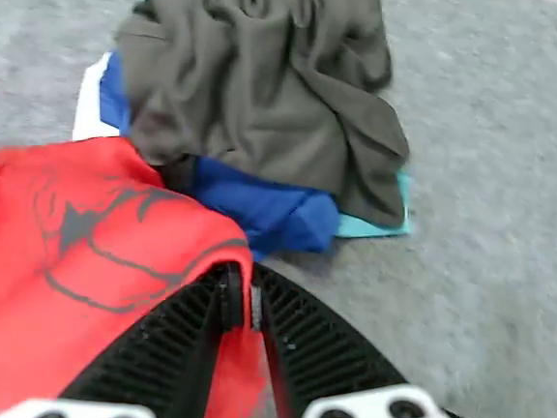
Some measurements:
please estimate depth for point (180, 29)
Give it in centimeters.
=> around 27.0 cm
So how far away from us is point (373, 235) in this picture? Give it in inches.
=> around 13.9 in
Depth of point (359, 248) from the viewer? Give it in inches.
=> around 14.1 in
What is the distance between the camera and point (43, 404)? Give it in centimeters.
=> around 7.4 cm
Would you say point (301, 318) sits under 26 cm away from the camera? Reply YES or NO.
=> YES
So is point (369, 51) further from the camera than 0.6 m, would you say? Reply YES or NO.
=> NO
